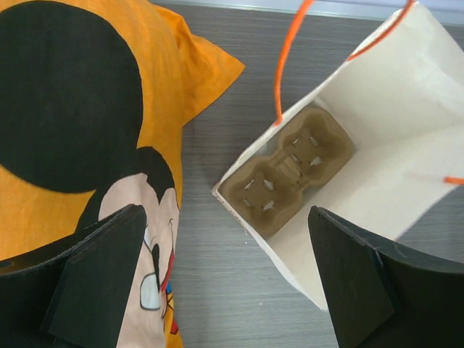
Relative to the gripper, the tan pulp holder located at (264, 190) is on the right.
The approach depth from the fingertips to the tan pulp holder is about 7.8 in.
